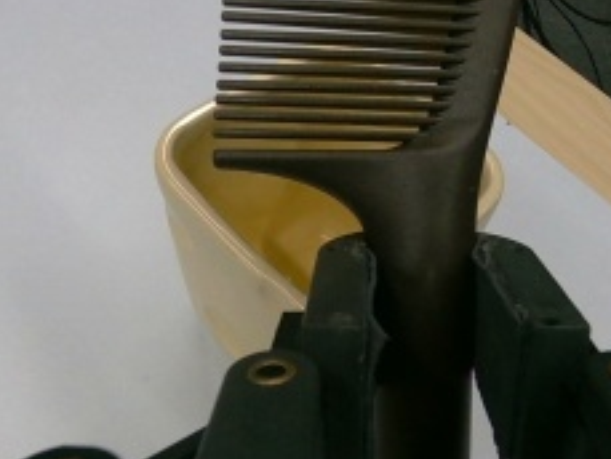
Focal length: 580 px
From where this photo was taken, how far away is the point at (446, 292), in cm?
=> 9 cm
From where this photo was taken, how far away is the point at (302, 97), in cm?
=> 9 cm
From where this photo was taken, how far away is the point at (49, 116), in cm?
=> 31 cm
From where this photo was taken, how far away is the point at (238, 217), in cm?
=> 23 cm
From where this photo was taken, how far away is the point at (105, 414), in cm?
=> 23 cm
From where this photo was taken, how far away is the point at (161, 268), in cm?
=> 27 cm
